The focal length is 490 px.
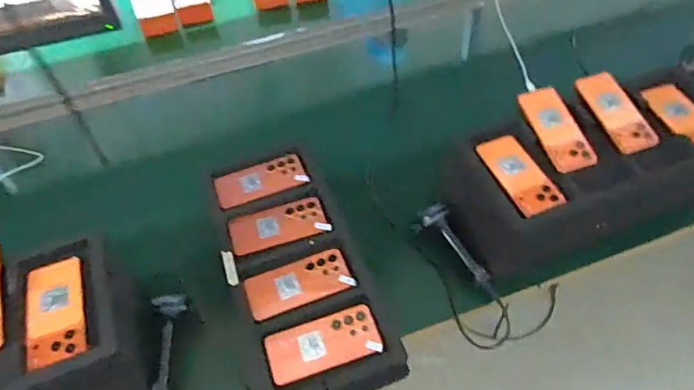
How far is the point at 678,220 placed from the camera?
0.920 m

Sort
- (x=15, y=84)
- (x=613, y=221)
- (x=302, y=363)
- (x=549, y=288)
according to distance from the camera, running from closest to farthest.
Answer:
1. (x=302, y=363)
2. (x=613, y=221)
3. (x=15, y=84)
4. (x=549, y=288)

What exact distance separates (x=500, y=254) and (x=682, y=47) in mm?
702

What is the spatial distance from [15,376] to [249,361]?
0.305 metres

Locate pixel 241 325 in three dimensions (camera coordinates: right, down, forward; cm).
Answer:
(-16.8, 20.8, 78.6)

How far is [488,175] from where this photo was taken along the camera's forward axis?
83.1 cm

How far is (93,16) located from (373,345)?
585 millimetres

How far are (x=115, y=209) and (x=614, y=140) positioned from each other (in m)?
1.573

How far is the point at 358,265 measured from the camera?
0.836 metres

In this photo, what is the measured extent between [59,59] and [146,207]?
66.0 cm

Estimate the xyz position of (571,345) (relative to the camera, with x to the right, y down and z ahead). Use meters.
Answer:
(0.644, 0.430, 1.410)

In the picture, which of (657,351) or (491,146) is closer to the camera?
(491,146)

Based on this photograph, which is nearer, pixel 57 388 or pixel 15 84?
pixel 57 388

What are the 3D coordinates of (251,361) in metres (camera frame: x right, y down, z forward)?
(-0.147, 0.256, 0.759)

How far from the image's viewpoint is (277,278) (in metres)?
0.826

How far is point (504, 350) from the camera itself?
1.419 meters

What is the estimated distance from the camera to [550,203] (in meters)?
0.783

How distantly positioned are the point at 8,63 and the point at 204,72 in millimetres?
501

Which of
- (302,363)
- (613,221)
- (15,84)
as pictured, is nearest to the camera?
(302,363)

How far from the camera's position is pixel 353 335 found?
2.482 feet

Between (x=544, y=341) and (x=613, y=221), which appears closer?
(x=613, y=221)

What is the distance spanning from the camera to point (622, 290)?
1415 millimetres

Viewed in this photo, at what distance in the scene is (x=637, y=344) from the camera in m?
1.382
